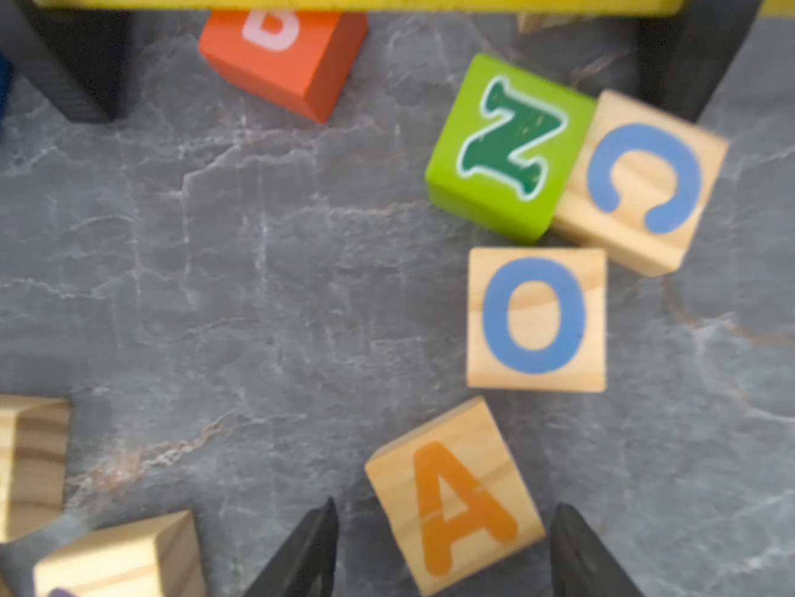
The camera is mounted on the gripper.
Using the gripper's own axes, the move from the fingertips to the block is 0cm right, 1cm up and 0cm back.
